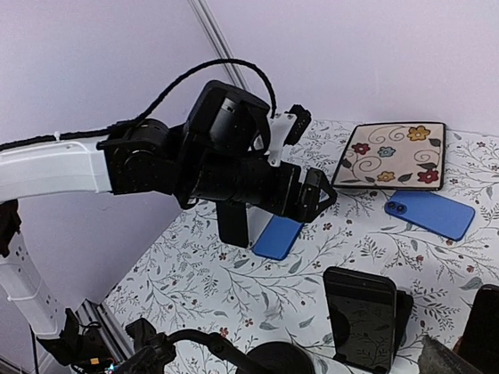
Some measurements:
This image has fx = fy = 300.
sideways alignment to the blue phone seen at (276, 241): Left by 0.7 in
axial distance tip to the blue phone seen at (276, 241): 15.7 in
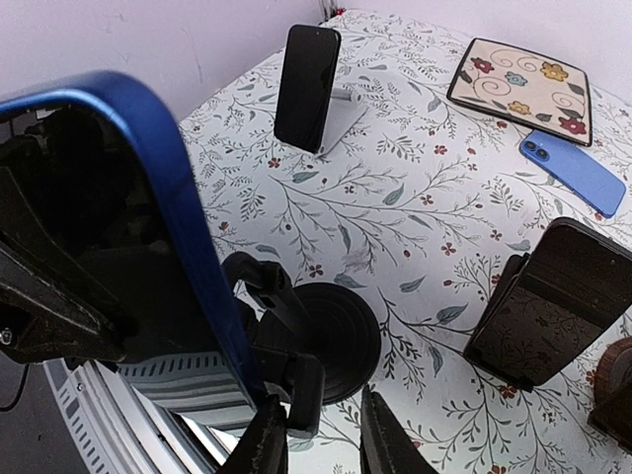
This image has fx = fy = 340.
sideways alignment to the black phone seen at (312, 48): Left by 0.2 in
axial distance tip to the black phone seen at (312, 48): 12.9 in
